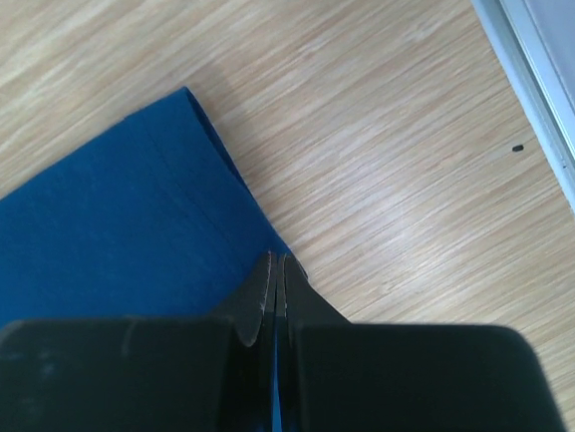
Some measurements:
Q1. Report the depth value at point (494,421). Tell me briefly.
A1. Looks like 3.0cm.

Q2. Which object, point (389,342) or point (340,172), has more distance to the camera? Tell me briefly.
A2. Point (340,172) is farther.

Q3. Say the depth of point (429,425). Tell me briefly.
A3. About 2.9cm.

Q4. Which object has the greater depth, point (375,292) or point (251,316)? Tell me briefly.
A4. Point (375,292) is further.

Q5. What's the distance to point (185,106) from the camera position? Tell me briefly.
A5. About 15.0cm.

